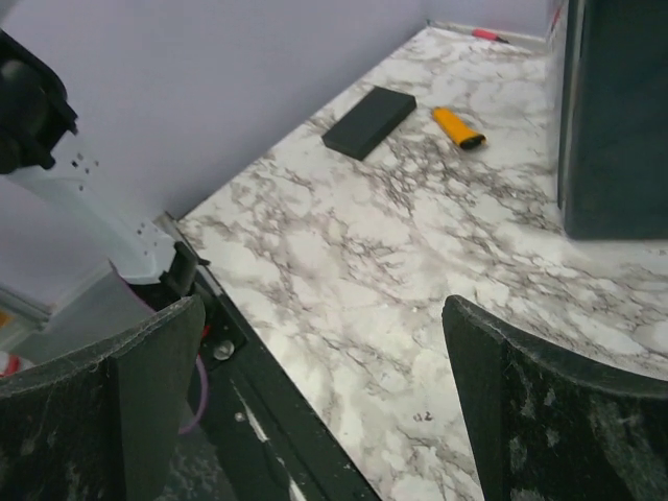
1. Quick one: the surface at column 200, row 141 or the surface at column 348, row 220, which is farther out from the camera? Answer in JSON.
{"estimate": "surface at column 200, row 141"}
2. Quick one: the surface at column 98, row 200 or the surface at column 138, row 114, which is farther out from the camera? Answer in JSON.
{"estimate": "surface at column 138, row 114"}
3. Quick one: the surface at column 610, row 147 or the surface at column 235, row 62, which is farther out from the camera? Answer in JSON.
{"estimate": "surface at column 235, row 62"}
